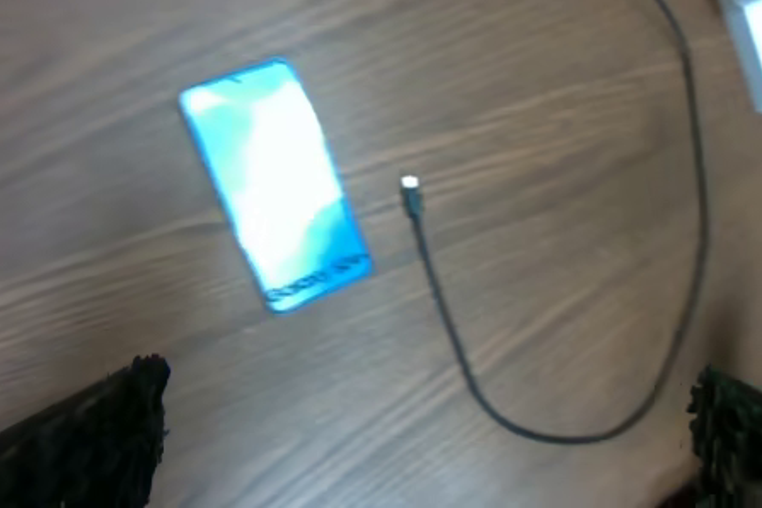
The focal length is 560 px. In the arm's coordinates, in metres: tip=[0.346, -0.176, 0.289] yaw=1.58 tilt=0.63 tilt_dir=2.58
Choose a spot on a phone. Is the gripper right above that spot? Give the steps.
Phone: at (249, 113)
Going straight down, the gripper lands at: (274, 275)
Offset right in the picture ≈ -0.019 m
Offset up in the picture ≈ 0.106 m
Picture right, in the arm's axes = (cos(yaw), sin(yaw)) = (cos(1.58), sin(1.58)) = (-0.009, 1.000)
Picture up, in the arm's axes = (-sin(yaw), cos(yaw)) = (-1.000, -0.009)
Move = offset right × picture right + offset up × picture up = -0.019 × (-0.009, 1.000) + 0.106 × (-1.000, -0.009) = (-0.106, -0.020) m
Goal = tip + move = (0.346, -0.176) + (-0.106, -0.020) = (0.240, -0.196) m
Distance to move = √((-0.106)² + (-0.020)²) = 0.108 m
Lined up (within 0.02 m)? 0.108 ≥ 0.02, so no
